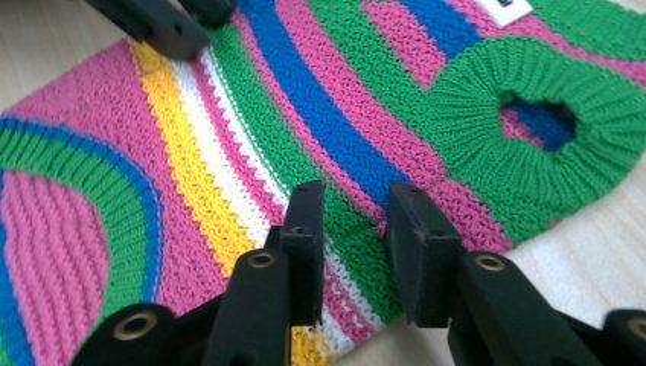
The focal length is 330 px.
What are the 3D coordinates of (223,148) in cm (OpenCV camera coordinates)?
(-3.6, -1.3, 12.1)

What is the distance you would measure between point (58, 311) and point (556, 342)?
13.6 cm

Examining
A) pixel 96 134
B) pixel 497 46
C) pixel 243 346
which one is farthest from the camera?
pixel 96 134

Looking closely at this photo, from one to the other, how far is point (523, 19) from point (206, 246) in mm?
120

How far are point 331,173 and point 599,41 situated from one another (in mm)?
87

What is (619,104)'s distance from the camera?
0.293 feet

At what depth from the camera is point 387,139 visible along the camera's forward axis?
101 mm

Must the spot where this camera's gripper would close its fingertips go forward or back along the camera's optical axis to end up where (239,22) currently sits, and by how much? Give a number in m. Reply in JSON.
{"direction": "forward", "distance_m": 0.028}

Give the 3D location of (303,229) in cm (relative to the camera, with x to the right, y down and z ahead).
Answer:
(-0.4, 1.0, 7.3)

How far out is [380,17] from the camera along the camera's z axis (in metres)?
0.12

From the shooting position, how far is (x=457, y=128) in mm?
97

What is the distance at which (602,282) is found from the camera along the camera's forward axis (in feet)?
0.33

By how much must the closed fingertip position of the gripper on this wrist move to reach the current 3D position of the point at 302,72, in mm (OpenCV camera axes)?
(-16, -50, 12)

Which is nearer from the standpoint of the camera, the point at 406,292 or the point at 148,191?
the point at 406,292

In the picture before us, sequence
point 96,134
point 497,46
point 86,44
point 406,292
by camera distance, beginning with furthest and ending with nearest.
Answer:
point 86,44, point 96,134, point 497,46, point 406,292

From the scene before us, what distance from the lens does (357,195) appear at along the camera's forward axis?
98mm

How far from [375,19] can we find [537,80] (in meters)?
0.06

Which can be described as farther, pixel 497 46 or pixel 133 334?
pixel 497 46

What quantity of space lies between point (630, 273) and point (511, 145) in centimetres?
5.5

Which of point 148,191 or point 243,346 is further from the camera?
point 148,191

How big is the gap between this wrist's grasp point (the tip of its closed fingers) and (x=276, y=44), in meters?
0.07

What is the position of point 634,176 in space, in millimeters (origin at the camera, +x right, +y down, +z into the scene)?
(102, -3, 107)

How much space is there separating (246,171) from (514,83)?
86 millimetres

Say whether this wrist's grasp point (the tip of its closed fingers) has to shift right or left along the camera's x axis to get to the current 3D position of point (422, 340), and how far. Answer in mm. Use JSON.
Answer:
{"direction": "right", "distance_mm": 22}

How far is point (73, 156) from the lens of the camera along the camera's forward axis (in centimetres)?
13.1

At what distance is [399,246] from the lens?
0.276 feet

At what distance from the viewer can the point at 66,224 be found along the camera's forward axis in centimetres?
12.1
